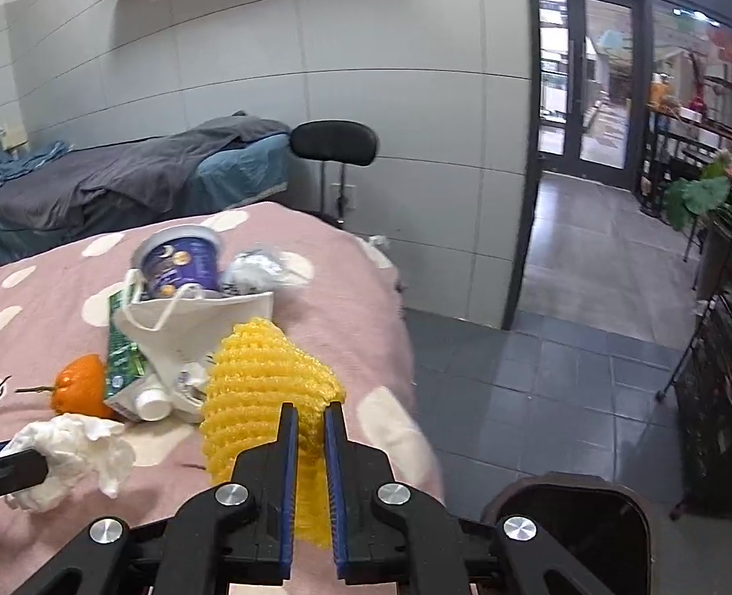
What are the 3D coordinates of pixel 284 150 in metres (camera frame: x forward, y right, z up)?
(1.203, -0.244, 0.464)

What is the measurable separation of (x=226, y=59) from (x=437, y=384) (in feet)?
4.548

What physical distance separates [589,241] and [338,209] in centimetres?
196.0

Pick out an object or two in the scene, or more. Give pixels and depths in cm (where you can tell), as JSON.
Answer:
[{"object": "yellow foam net", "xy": [263, 390]}, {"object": "dark bin", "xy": [575, 523], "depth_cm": 39.7}]

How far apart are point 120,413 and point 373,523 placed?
0.954 ft

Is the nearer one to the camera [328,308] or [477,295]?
[328,308]

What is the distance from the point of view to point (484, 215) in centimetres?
128.3

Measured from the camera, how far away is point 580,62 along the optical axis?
3.178 meters

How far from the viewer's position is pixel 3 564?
0.412 feet

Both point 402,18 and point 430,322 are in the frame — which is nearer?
point 402,18

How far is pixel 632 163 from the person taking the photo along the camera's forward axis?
3.418m

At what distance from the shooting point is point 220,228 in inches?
19.09

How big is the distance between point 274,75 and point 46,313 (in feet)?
3.973

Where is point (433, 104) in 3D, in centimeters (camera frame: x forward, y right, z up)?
(115.0, 22.3, 59.3)

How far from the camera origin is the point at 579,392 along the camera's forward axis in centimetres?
118.8

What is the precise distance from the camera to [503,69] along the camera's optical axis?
3.313 feet

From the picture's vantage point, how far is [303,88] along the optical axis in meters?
1.270

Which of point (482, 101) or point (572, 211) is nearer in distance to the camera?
point (482, 101)
